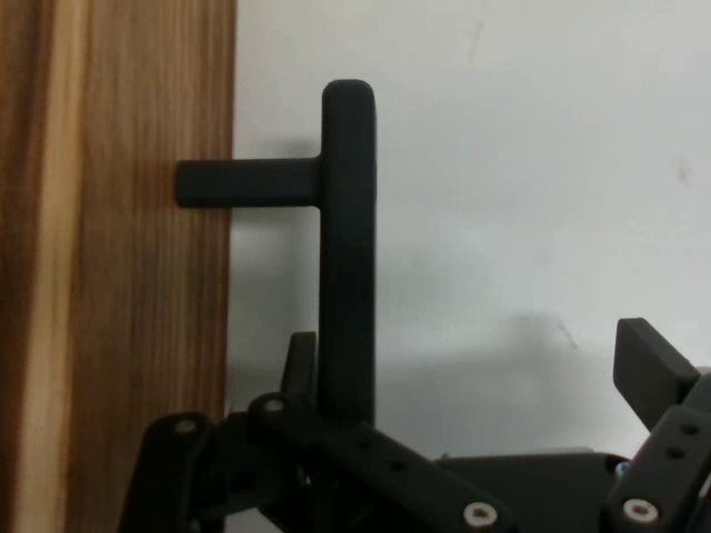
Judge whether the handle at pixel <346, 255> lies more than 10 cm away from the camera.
yes

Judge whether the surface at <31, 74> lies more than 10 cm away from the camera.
yes

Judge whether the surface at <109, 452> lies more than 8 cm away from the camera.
yes

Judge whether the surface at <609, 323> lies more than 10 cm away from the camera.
yes

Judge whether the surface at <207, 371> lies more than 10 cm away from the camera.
yes

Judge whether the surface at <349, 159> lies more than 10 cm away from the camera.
yes

